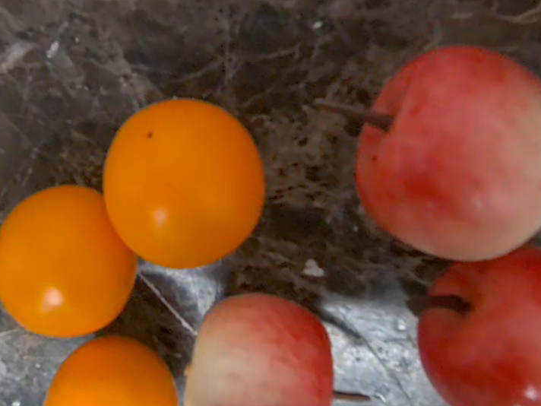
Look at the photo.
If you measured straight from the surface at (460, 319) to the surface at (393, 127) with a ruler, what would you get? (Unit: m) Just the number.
0.038
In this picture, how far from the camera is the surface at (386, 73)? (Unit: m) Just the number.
0.113
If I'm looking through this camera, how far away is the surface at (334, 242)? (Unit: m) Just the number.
0.125
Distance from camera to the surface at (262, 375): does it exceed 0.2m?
No.
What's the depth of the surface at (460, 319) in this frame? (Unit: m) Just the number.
0.103
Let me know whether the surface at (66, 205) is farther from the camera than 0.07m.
Yes.
